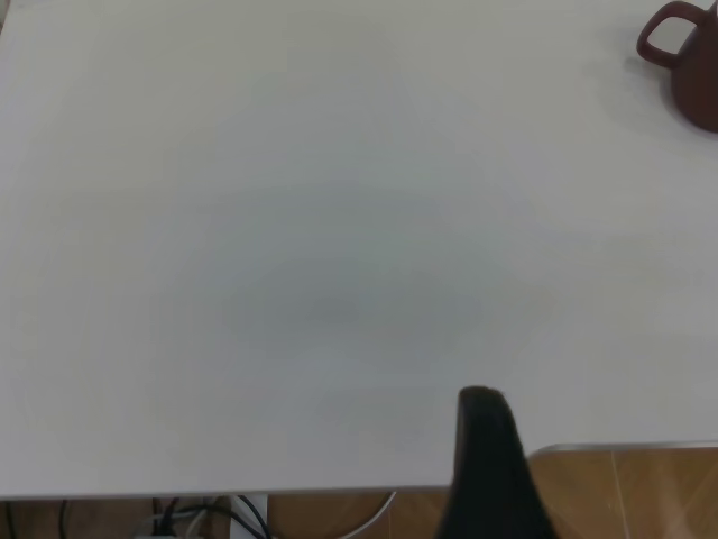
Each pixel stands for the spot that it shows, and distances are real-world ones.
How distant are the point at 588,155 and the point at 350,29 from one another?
0.24 metres

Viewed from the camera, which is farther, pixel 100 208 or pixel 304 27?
pixel 304 27

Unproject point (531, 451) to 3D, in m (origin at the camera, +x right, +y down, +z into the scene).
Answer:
(0.110, 0.117, 0.463)

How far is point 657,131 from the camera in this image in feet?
1.88

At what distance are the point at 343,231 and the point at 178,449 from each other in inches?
7.79

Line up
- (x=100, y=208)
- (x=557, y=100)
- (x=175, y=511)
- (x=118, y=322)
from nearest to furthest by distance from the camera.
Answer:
(x=118, y=322) < (x=100, y=208) < (x=557, y=100) < (x=175, y=511)

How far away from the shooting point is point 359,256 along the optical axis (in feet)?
1.72

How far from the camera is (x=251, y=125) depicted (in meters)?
0.57

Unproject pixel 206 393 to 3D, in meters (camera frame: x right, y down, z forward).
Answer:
(-0.111, 0.080, 0.478)

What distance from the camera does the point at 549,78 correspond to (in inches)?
23.46

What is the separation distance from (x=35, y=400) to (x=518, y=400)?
332 millimetres

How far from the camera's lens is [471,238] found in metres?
0.53

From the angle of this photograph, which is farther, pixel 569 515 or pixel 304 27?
pixel 569 515

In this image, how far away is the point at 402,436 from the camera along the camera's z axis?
0.47 meters

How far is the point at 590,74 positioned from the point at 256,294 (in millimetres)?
344

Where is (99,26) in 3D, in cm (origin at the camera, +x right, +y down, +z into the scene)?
(-23.9, -22.5, 62.0)

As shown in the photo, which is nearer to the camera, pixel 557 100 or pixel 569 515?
pixel 557 100

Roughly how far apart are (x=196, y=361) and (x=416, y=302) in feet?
0.54

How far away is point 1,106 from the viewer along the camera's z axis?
22.92 inches

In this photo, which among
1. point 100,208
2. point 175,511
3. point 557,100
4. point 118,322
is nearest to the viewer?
point 118,322

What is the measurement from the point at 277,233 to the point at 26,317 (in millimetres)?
190

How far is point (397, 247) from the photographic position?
52.6 cm

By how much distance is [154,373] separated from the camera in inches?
19.05
